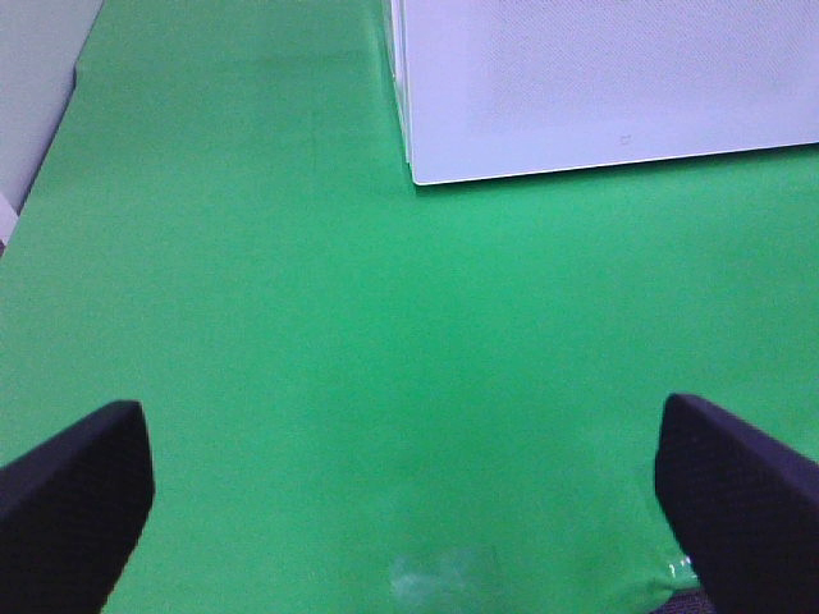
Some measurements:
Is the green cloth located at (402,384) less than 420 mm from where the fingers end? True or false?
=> True.
